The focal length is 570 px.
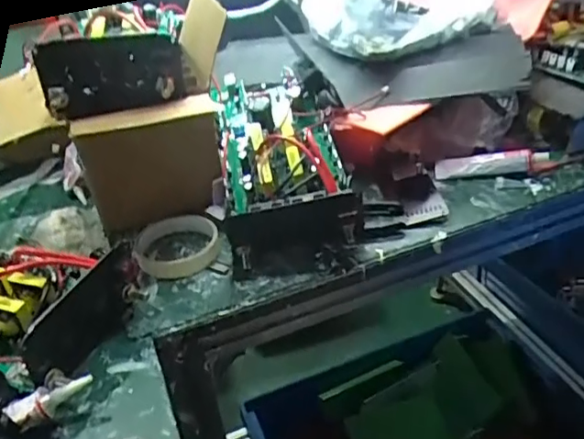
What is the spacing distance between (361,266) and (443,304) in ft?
3.198

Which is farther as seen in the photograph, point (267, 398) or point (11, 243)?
point (267, 398)

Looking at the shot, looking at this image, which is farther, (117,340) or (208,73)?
(208,73)

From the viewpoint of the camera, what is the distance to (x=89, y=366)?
47.2 centimetres

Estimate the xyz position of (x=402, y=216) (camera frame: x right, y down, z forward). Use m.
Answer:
(0.115, -0.003, 0.596)

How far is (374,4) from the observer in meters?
0.672

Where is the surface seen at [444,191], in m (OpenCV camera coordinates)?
(0.167, -0.031, 0.629)

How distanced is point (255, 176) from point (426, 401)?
61.2cm

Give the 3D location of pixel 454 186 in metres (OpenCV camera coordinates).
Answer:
(0.181, -0.036, 0.639)

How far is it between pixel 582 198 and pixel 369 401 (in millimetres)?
532

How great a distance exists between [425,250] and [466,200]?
91 mm

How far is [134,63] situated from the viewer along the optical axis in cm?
54.2

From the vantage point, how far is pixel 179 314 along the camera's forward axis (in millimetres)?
512

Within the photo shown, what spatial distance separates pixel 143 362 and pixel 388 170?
358 mm

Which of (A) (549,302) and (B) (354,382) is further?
(A) (549,302)

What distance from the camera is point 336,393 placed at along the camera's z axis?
102.3 cm

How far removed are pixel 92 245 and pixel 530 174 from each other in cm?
49.6

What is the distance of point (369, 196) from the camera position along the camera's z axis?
2.043 ft

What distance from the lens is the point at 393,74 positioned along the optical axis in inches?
28.19

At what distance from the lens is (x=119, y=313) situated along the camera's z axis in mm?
504

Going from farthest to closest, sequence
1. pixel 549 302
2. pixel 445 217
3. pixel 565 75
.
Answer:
pixel 549 302 > pixel 565 75 > pixel 445 217

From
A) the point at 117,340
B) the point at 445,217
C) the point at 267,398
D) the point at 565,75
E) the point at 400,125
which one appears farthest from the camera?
the point at 267,398

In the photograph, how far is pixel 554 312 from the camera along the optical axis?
1.175 m
